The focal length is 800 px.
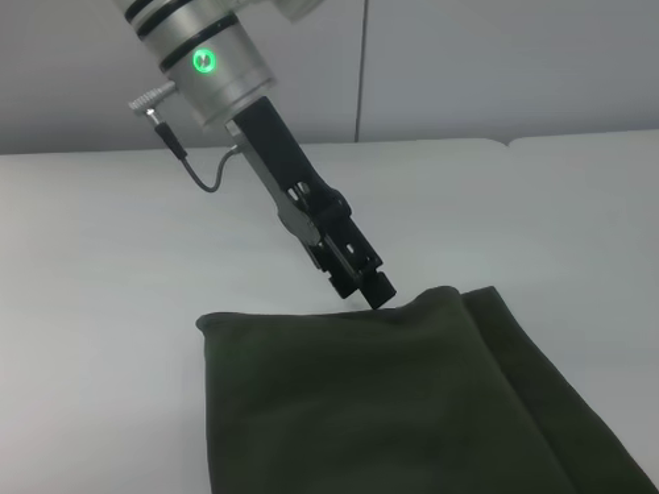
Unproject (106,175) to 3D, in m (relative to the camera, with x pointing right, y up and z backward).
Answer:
(-0.210, 0.067, -0.758)

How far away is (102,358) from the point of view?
52.5 cm

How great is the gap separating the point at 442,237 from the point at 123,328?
27.9 cm

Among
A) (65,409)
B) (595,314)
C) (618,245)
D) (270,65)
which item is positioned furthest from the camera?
(270,65)

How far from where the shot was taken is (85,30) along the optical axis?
773mm

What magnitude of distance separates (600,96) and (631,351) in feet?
1.42

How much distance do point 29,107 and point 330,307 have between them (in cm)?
41.0

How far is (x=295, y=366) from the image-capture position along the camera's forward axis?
1.668ft

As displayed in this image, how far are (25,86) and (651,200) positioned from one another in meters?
0.61

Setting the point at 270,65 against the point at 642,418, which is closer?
the point at 642,418

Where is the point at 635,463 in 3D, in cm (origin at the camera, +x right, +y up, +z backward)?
(17.6, -12.4, -45.7)

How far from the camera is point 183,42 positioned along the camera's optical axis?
43.1 centimetres

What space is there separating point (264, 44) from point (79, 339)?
38.7 centimetres

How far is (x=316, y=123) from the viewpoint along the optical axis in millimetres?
858

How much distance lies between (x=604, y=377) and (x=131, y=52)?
1.753ft

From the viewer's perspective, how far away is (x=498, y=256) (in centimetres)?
65.8

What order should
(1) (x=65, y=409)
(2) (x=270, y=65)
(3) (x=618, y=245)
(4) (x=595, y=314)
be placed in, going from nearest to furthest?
(1) (x=65, y=409), (4) (x=595, y=314), (3) (x=618, y=245), (2) (x=270, y=65)

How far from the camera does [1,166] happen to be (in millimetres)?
765

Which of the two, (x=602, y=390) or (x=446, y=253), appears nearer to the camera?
(x=602, y=390)

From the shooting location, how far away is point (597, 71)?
0.88 metres

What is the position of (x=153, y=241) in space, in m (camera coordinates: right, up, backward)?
(-0.144, 0.004, -0.658)

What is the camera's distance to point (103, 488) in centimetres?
43.1

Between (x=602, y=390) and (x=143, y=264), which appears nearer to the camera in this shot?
(x=602, y=390)
